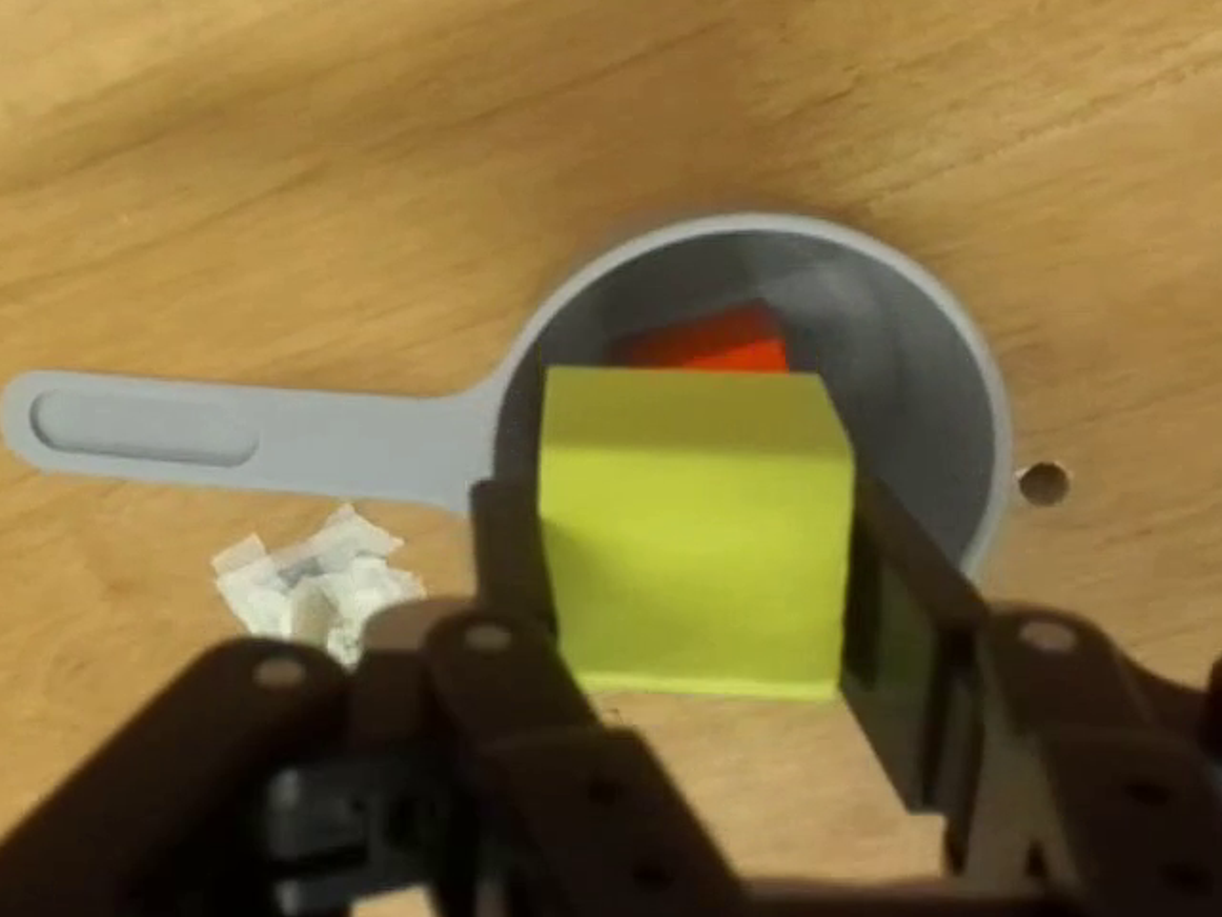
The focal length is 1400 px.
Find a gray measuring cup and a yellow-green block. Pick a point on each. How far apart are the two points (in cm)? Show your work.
Gray measuring cup: pixel (407, 448), depth: about 23.5 cm
Yellow-green block: pixel (694, 458), depth: about 15.4 cm
Offset in the image plane: about 3.3 cm
Depth offset = 23.5 - 15.4 = 8.1 cm
Total distance = sqrt(offset in the image plane^2 + depth offset^2) = sqrt(3.3^2 + 8.1^2) = 8.7 cm
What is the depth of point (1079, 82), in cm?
26.1
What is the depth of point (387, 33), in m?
0.270
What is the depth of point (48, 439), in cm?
24.6
